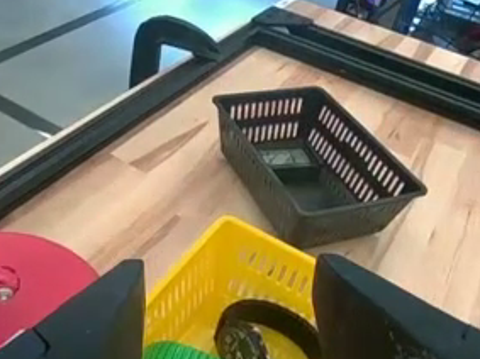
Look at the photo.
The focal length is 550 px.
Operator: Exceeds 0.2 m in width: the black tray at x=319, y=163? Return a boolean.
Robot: False
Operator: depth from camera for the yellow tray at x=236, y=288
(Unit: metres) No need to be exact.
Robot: 0.36 m
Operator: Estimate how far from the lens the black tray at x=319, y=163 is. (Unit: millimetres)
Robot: 495 mm
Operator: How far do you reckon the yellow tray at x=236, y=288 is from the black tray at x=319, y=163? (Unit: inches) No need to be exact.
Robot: 7 in
